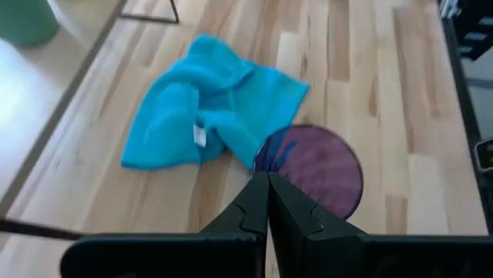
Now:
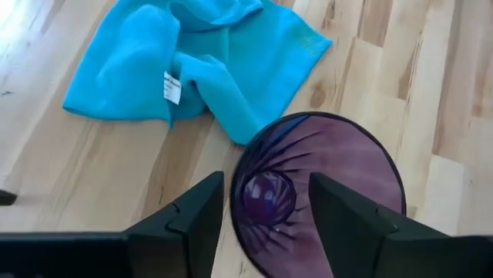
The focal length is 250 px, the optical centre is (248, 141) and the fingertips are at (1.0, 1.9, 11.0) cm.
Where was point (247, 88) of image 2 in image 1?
[253, 128]
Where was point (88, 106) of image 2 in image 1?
[140, 160]
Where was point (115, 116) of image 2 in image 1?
[159, 164]
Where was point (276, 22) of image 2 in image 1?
[265, 79]
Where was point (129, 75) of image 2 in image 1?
[166, 132]
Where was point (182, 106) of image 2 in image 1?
[208, 148]
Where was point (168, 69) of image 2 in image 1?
[195, 122]
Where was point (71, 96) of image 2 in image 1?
[126, 155]
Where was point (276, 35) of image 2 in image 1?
[267, 88]
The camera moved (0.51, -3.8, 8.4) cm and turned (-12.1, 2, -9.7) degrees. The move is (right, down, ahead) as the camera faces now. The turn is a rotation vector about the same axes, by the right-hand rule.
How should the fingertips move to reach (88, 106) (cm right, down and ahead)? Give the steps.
Same point in image 1: (140, 160)
Lens distortion: small
Corrected for the turn = (140, 160) rotated by (12.1, -2, 9.7) degrees = (131, 87)
Shift in x = 131 - 88 = 43 px
Pixels from centre = 131 - 248 = -117 px
Depth = (focal length × move right - pixels from centre × move ahead) / shift = (250 × 0.51 - (-117) × 8.4) / 43 = (127.5 - (-982.8)) / 43 = 1110.3 / 43 = 25.8 cm
Right of the camera = (x - centre x) × depth / focal length = (88 - 248) × 25.8 / 250 = -16.5 cm
Down from the camera = (y - centre y) × depth / focal length = (106 - 141) × 25.8 / 250 = -3.6 cm
From the fingertips = (right, down, depth) - fingertips = (-16.5, -3.6, 25.8) - (1.0, 1.9, 11.0) = (-17.5, -5.5, 14.8) cm
Between the fingers? no
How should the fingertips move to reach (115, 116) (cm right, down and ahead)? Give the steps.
Same point in image 1: (159, 164)
Lens distortion: small
Corrected for the turn = (159, 164) rotated by (12.1, -2, 9.7) degrees = (150, 95)
Shift in x = 150 - 115 = 35 px
Pixels from centre = 150 - 248 = -98 px
Depth = (focal length × move right - pixels from centre × move ahead) / shift = (250 × 0.51 - (-98) × 8.4) / 35 = (127.5 - (-823.2)) / 35 = 950.7 / 35 = 27.2 cm
Right of the camera = (x - centre x) × depth / focal length = (115 - 248) × 27.2 / 250 = -14.5 cm
Down from the camera = (y - centre y) × depth / focal length = (116 - 141) × 27.2 / 250 = -2.7 cm
From the fingertips = (right, down, depth) - fingertips = (-14.5, -2.7, 27.2) - (1.0, 1.9, 11.0) = (-15.5, -4.6, 16.2) cm
Between the fingers? no
